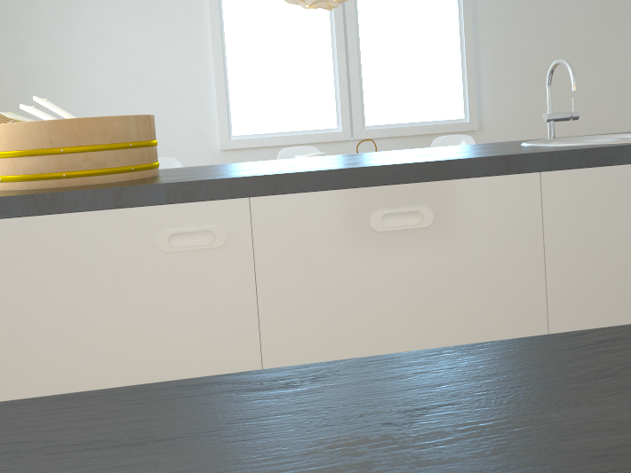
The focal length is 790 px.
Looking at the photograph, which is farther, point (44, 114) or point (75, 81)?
point (75, 81)

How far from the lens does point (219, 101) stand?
5.34 meters

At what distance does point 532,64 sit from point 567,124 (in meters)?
0.53

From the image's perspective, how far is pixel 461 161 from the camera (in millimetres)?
1580

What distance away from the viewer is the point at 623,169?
5.42 feet

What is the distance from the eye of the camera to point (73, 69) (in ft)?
17.0

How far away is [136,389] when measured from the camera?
11.6 inches

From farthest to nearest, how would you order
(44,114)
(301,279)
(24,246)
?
(44,114) > (301,279) > (24,246)

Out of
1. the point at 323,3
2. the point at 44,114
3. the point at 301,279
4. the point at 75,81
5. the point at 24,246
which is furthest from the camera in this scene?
the point at 75,81

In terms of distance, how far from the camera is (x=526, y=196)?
1617 mm

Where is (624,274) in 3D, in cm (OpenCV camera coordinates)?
(65, 8, 168)

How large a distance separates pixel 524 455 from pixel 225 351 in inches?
53.0

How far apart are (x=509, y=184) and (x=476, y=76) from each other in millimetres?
4330

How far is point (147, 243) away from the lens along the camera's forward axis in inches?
58.2

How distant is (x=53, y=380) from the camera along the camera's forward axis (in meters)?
1.48

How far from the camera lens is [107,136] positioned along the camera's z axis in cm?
160

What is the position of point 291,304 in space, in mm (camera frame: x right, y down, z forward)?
(-46, 133, 1550)

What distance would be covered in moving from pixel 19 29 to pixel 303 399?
5.37m

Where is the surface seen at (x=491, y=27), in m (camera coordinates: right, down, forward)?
(1.29, -1.53, 5.70)

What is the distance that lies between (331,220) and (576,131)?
4858mm

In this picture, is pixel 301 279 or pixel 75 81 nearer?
pixel 301 279

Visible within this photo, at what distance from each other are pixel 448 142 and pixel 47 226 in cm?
381

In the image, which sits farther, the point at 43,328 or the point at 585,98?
the point at 585,98
